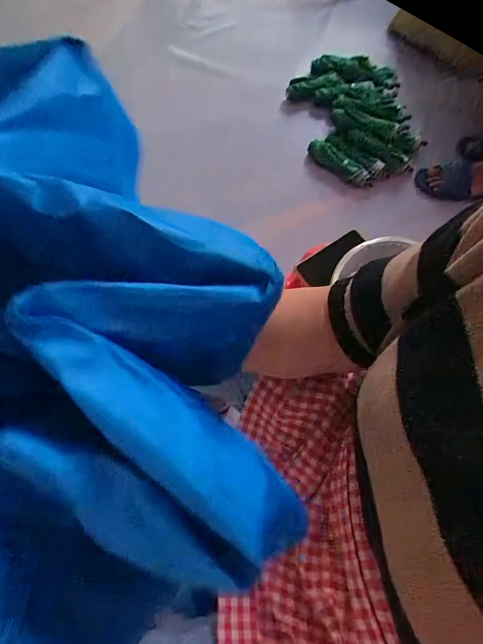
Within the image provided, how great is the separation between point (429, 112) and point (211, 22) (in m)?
0.80

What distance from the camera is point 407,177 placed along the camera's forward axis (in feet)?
3.92

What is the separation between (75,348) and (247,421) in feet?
1.08

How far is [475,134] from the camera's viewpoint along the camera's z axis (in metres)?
1.19

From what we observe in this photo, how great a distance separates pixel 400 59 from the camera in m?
1.26

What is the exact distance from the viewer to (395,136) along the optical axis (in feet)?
3.65

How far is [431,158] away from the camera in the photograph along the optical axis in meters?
1.19

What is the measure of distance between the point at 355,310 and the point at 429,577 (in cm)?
21.8

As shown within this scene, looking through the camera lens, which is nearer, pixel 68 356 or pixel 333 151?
pixel 68 356

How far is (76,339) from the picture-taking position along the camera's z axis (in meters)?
0.15

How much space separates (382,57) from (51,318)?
1.57 meters

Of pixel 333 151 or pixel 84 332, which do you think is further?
pixel 333 151

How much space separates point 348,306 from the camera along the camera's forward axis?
36.4 centimetres

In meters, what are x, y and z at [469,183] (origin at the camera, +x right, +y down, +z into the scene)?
(0.816, -0.497, 1.296)

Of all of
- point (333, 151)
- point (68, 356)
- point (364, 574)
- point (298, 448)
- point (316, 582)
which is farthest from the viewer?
point (333, 151)

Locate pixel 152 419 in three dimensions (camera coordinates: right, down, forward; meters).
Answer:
(-0.039, 0.042, 0.157)

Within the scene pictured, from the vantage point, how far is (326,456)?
400 mm

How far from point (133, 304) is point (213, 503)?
0.302ft

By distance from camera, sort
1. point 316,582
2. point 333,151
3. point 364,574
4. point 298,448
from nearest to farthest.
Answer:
point 364,574 → point 316,582 → point 298,448 → point 333,151

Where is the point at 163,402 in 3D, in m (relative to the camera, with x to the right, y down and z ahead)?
(-0.035, 0.036, 0.164)

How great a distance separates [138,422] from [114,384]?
19 mm

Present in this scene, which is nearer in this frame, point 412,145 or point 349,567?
point 349,567

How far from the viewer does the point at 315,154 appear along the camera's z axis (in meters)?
1.07
